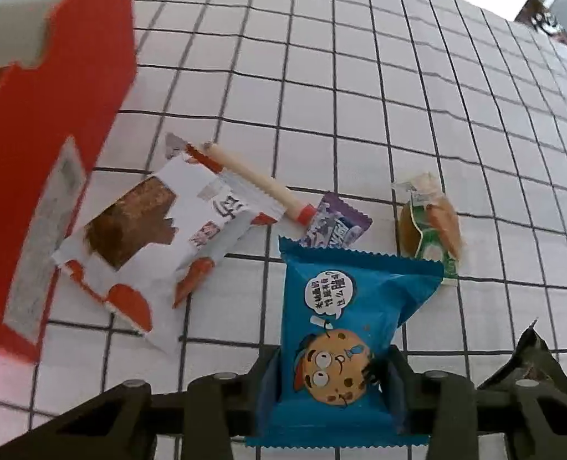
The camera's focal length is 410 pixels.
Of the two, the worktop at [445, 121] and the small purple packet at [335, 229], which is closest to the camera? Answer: The small purple packet.
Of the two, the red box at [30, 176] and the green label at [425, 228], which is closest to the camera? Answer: The red box.
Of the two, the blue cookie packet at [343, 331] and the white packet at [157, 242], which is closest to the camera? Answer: The blue cookie packet.
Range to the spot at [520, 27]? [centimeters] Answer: 42.4cm.
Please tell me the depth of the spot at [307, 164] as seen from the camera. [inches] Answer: 9.9in.
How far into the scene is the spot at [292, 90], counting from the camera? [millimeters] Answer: 281mm.
